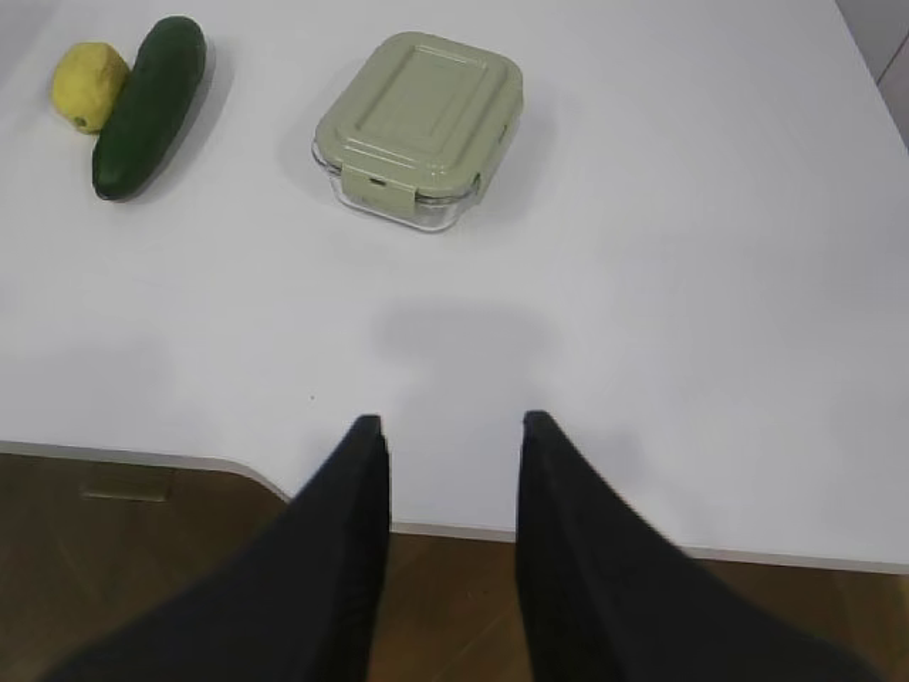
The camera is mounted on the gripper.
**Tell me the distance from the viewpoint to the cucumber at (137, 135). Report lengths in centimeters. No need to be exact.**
The cucumber at (137, 135) sits about 43 cm away.

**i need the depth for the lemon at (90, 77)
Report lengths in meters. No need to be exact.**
0.45 m from the camera.

